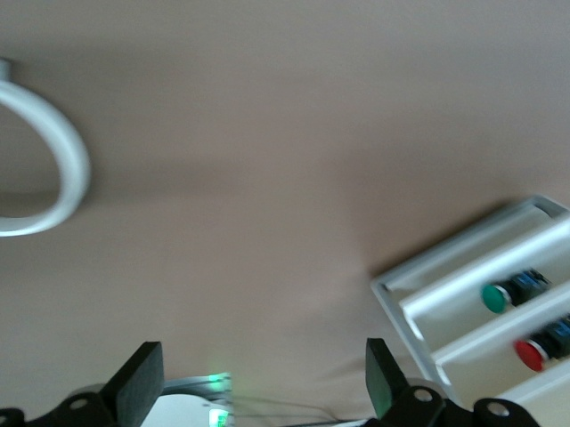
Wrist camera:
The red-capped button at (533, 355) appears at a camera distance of 406 millimetres.
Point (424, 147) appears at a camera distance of 433 millimetres.
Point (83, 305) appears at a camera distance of 457 millimetres.
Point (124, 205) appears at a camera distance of 395 millimetres.
